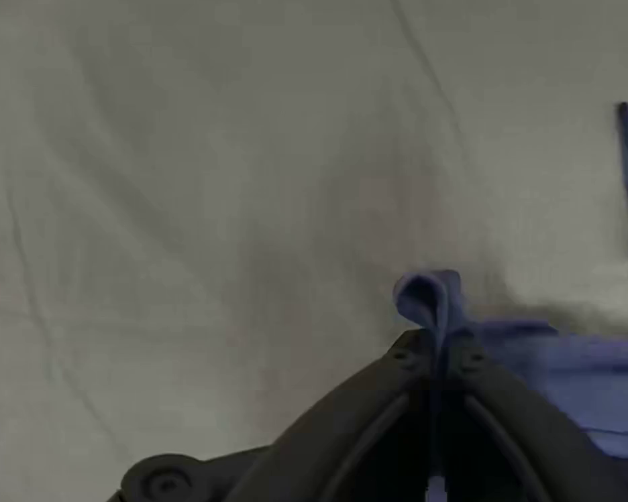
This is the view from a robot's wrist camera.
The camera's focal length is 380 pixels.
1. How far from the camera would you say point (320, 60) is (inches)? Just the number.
7.9
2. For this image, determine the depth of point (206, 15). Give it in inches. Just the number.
9.4
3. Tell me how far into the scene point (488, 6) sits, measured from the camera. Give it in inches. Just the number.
7.8
